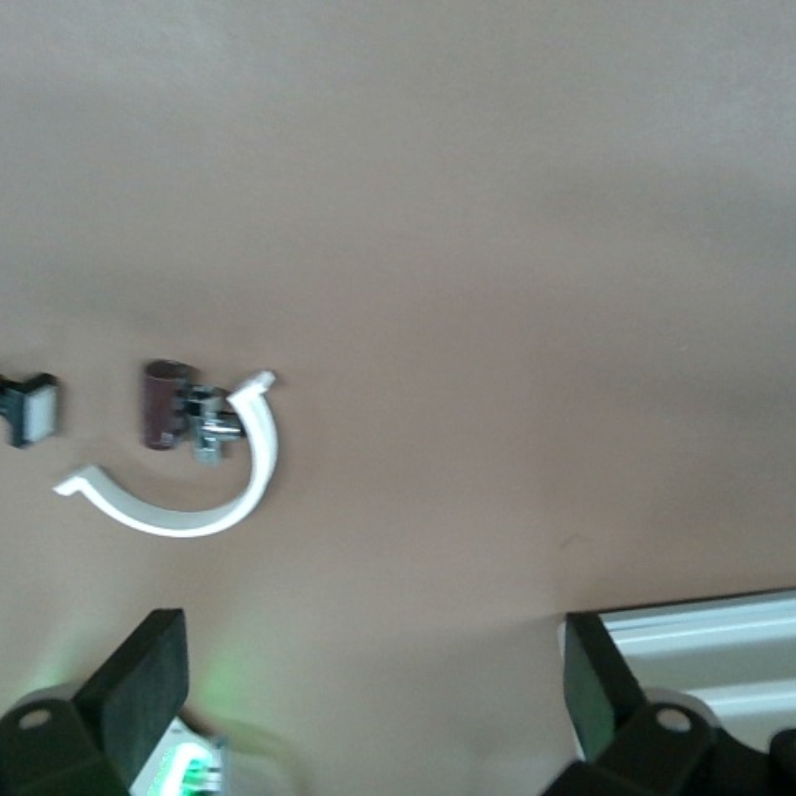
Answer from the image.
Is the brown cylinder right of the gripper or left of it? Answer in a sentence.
To reach the brown cylinder, the hand has to go left.
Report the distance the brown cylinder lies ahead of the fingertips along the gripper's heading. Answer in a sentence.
Depth-wise, along the approach, the brown cylinder lies in front of the fingers by 0.291 meters.
